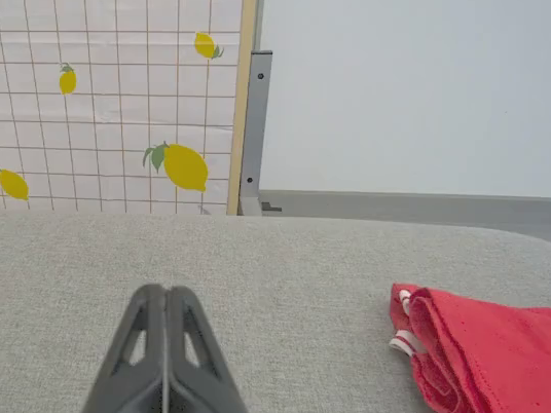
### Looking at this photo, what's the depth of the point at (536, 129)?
1153 mm

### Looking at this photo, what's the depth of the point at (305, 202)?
1175 mm

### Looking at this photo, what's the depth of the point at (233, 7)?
806 mm

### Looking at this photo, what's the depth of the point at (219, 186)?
935 mm

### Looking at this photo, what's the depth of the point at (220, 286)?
344 mm

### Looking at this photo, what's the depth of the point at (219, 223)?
438 mm

